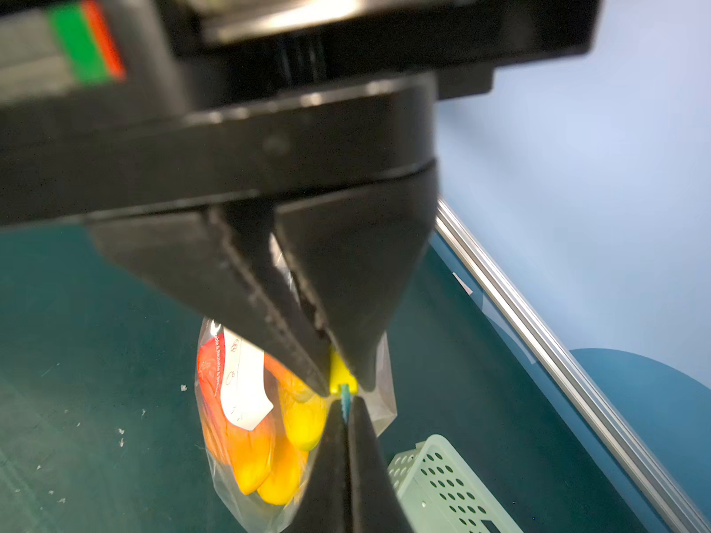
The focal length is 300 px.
foreground pick, the surface at (137, 345) vs the surface at (579, 466) ... surface at (137, 345)
the surface at (80, 445) compared to the surface at (629, 286), nearer ... surface at (80, 445)
the surface at (603, 379) z-depth (millimetres) ... 456
the surface at (603, 379) / the surface at (137, 345) distance (millimetres) ... 617
camera-to-surface at (103, 407) distance (millimetres) ... 295
the surface at (623, 425) z distance from camera (millimetres) ... 426
distance from the surface at (629, 286) to the surface at (579, 466) (millimetres) ... 262
